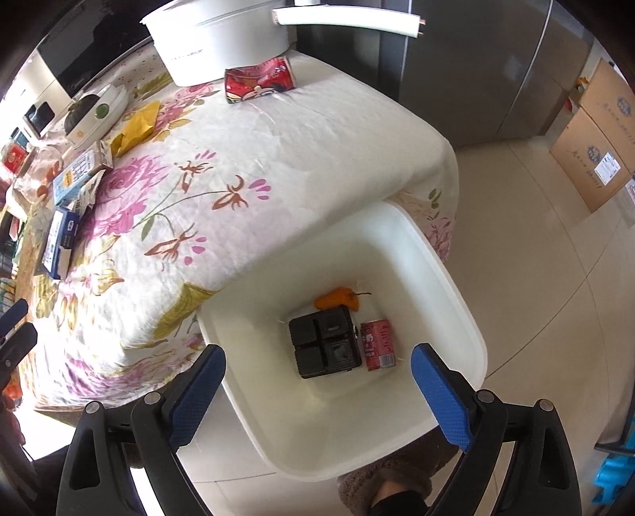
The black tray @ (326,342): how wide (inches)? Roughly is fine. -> 4 in.
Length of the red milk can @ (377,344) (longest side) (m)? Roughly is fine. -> 0.08 m.
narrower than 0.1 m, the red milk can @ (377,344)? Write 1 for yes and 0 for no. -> 1
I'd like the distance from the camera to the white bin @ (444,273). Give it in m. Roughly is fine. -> 0.20 m.
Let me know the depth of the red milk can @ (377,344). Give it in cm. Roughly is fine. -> 40 cm.
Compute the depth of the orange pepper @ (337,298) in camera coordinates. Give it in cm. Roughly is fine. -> 44 cm.
